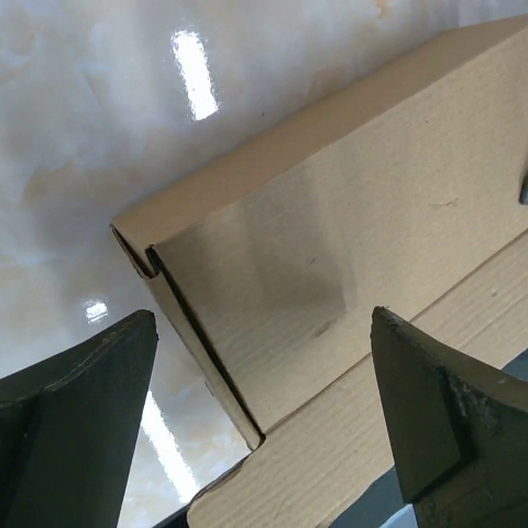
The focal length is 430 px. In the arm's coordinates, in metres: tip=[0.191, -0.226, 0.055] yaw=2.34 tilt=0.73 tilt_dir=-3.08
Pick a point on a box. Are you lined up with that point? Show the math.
Box: pixel (376, 198)
Spot straight below the gripper: (261, 319)
Offset right in the picture: about 0.040 m
Offset up in the picture: about 0.040 m
Picture right, in the arm's axes = (cos(yaw), sin(yaw)) = (cos(2.34), sin(2.34)) = (-0.696, 0.718)
Picture up, in the arm's axes = (-sin(yaw), cos(yaw)) = (-0.718, -0.696)
Move = offset right * picture right + offset up * picture up = 0.040 * (-0.696, 0.718) + 0.040 * (-0.718, -0.696) = (-0.057, 0.001) m
Target = tip + move = (0.191, -0.226) + (-0.057, 0.001) = (0.134, -0.225) m
Distance to move = sqrt((-0.057)^2 + 0.001^2) = 0.057 m
Lined up (within 0.02 m)? 0.057 >= 0.02, so no
